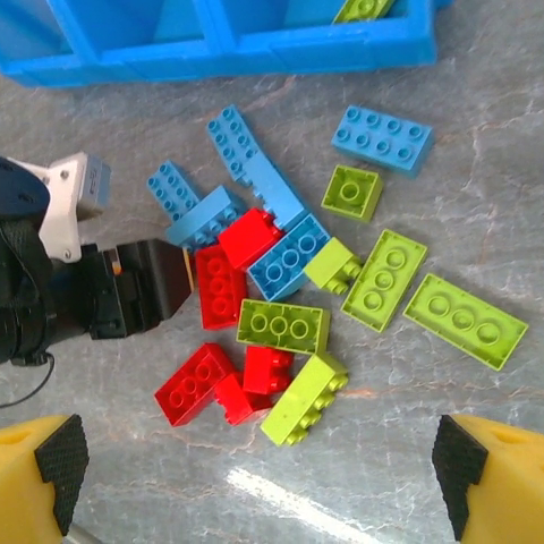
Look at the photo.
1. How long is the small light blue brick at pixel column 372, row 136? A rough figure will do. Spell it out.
seven centimetres
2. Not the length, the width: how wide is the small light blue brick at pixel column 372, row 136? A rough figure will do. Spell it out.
three centimetres
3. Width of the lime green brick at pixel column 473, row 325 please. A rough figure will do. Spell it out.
three centimetres
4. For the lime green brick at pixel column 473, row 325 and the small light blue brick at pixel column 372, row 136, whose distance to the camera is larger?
the small light blue brick
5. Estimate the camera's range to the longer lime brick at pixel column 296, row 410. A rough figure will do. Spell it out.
twenty-nine centimetres
